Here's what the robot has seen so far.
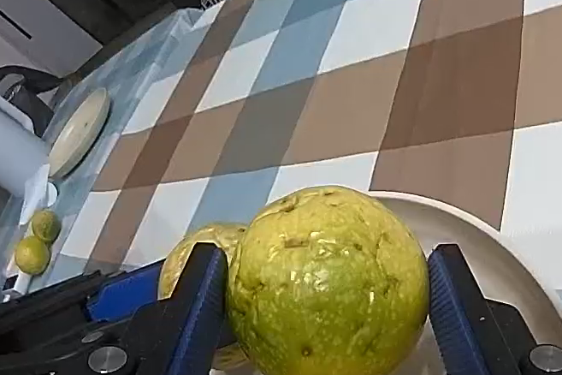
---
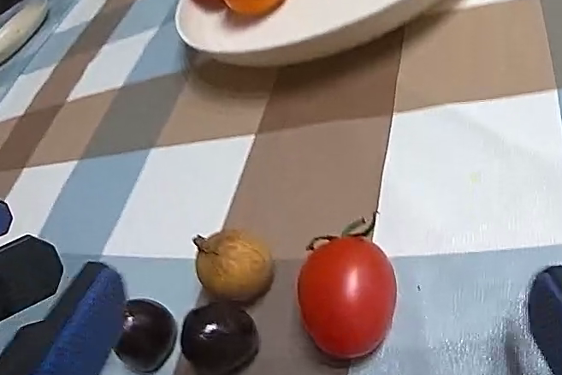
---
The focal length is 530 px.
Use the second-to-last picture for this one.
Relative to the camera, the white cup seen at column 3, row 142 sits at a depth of 101.6 cm.
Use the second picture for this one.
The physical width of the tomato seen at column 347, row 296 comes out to 3.0 cm.
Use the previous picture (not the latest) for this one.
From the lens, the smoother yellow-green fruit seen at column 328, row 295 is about 10.2 cm away.
